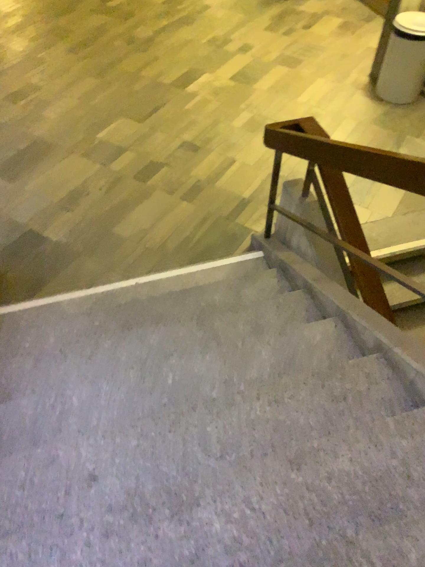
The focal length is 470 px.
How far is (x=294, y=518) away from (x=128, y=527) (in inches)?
19.9

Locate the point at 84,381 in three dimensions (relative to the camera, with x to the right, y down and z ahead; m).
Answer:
(-0.59, 0.48, 2.17)

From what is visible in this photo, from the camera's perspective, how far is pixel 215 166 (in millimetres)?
4160

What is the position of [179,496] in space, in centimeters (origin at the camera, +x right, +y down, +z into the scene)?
(-10, 70, 150)

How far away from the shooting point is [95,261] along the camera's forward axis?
337 cm

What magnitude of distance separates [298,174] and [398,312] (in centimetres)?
170

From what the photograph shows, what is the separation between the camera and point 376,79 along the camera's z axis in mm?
4871

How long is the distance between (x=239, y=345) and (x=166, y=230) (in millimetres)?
1563

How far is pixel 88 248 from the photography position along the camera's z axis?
3473mm

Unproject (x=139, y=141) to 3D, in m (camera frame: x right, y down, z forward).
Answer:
(-0.68, -1.27, 4.41)

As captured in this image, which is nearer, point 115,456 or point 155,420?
point 115,456

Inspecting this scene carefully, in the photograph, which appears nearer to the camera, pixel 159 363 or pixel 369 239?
pixel 159 363

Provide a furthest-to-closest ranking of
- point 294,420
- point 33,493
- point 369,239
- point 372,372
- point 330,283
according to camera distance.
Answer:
point 369,239 > point 330,283 > point 372,372 > point 294,420 > point 33,493

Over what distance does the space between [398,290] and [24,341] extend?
6.77 feet

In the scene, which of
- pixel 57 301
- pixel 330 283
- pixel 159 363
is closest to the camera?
pixel 159 363

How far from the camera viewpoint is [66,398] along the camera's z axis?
2059mm

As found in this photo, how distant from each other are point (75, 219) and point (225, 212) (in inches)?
46.8

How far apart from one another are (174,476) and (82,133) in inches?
146

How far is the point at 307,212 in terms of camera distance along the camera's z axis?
311 cm

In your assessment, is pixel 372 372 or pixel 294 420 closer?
pixel 294 420

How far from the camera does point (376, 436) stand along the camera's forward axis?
1.66 meters

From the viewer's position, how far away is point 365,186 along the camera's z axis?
3.82 m

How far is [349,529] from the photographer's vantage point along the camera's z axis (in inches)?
55.0
